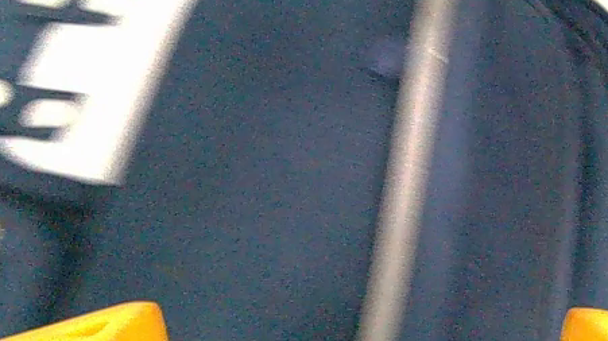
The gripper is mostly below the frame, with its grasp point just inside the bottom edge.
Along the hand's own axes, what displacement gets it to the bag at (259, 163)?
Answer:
left: 0.038 metres, down: 0.021 metres, forward: 0.102 metres
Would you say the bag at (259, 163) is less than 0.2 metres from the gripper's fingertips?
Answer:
yes
